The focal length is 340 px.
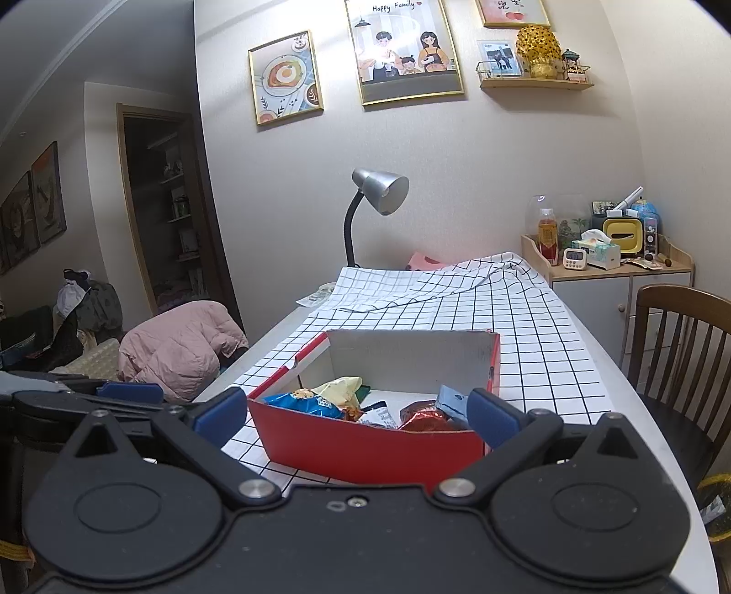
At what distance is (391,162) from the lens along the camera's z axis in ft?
3.942

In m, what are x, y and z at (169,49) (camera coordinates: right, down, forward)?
(-1.412, -1.946, 1.661)

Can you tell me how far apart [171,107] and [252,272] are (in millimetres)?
2006

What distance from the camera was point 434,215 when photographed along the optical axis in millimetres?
1236

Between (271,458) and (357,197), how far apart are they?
89.0 centimetres

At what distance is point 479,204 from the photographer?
1173mm

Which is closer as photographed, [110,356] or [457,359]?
[457,359]

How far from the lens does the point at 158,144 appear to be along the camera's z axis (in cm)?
271.4

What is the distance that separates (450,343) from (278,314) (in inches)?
45.59

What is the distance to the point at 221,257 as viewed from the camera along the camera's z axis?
2895 millimetres

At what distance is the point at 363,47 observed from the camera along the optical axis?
1036 millimetres

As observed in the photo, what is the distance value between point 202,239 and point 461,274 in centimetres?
254.5

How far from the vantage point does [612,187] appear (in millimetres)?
997

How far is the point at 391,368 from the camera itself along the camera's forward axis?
54.0 cm

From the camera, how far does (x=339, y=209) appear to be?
130.6 cm

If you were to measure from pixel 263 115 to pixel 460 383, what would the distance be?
4.250ft

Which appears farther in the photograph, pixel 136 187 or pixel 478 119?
pixel 136 187

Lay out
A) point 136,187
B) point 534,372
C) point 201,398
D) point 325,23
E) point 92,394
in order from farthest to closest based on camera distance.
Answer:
point 136,187 → point 325,23 → point 201,398 → point 534,372 → point 92,394

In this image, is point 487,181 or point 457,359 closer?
point 457,359

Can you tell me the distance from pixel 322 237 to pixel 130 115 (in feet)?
6.516

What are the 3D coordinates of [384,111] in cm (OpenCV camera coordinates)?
(9.3, -75.9, 113.3)

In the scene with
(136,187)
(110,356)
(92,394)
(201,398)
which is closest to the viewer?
(92,394)

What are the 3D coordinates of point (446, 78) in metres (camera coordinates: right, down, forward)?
(0.324, -0.867, 1.023)
